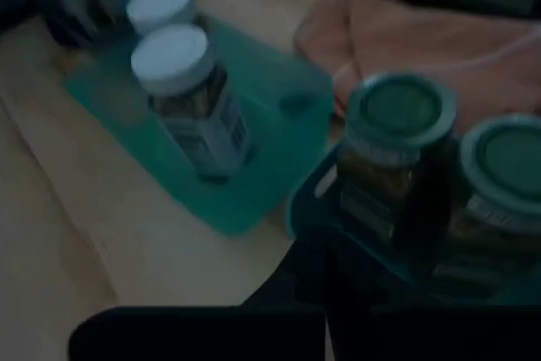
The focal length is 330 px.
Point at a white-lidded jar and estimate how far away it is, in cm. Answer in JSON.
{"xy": [181, 74], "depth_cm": 17.2}
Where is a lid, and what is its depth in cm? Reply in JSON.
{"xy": [172, 56], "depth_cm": 17.8}
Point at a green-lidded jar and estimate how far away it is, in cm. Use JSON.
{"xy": [402, 106], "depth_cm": 13.2}
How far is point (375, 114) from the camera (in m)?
0.13
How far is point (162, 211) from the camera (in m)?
0.26
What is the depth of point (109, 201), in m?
0.27
